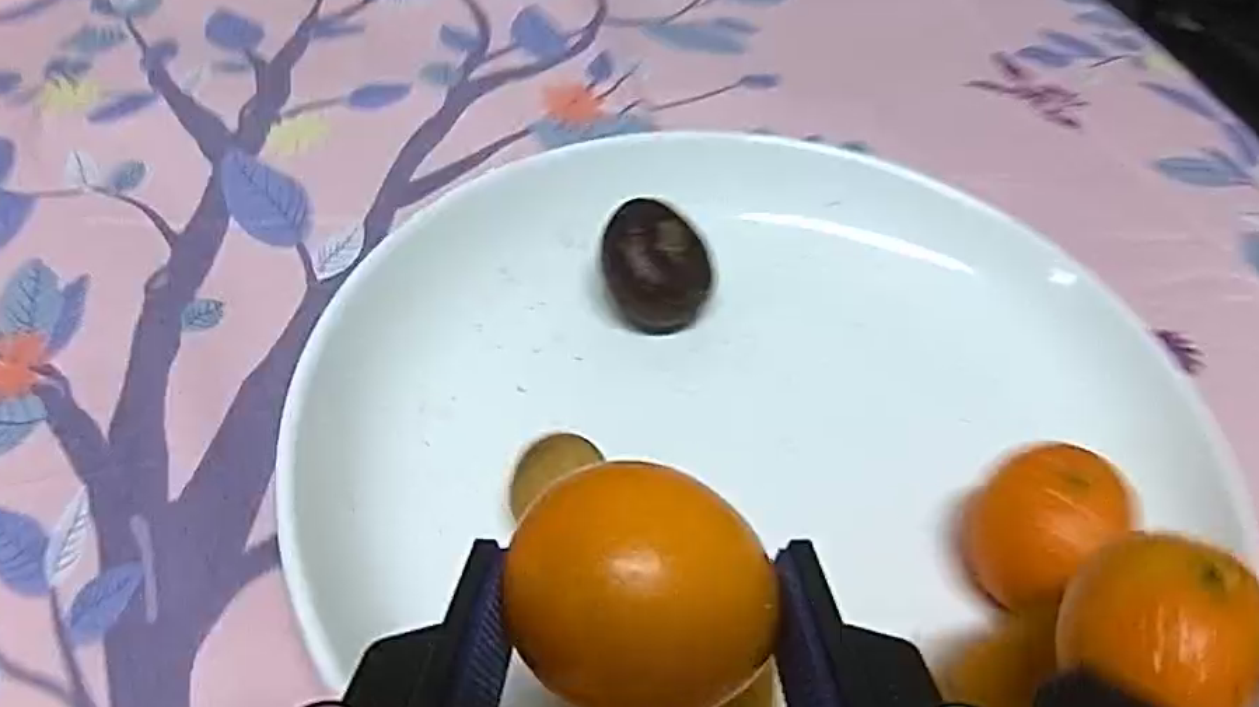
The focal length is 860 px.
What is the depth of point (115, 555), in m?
0.181
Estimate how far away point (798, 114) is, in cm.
36.2
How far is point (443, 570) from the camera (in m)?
0.192
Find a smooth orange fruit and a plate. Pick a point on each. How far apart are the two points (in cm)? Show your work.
Smooth orange fruit: pixel (639, 585), depth ≈ 10.1 cm
Plate: pixel (888, 333), depth ≈ 26.8 cm
Difference in the image plane ≈ 8.7 cm
Depth difference = 26.8 − 10.1 = 16.7 cm
Total distance = √(difference in the image plane² + depth difference²) = √(8.7² + 16.7²) = 18.8 cm
